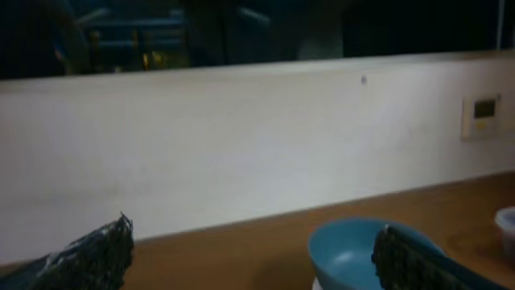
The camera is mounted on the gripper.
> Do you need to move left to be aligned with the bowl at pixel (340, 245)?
No
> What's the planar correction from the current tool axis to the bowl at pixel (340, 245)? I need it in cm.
Right by 13.4 centimeters, then down by 25.8 centimeters
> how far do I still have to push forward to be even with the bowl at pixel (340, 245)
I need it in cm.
23.7 centimeters
